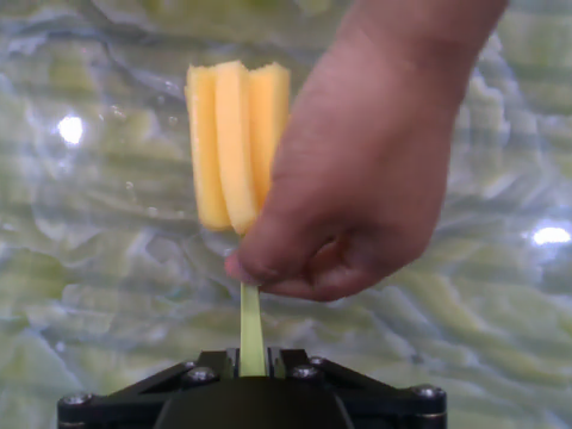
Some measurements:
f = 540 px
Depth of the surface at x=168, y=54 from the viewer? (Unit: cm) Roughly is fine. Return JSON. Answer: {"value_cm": 34}
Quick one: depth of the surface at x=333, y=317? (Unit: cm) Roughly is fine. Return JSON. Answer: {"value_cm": 34}
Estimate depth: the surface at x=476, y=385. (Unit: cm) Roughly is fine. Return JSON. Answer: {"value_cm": 33}
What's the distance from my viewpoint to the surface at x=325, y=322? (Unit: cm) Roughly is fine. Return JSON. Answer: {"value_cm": 34}
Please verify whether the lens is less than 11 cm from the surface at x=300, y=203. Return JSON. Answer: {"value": false}
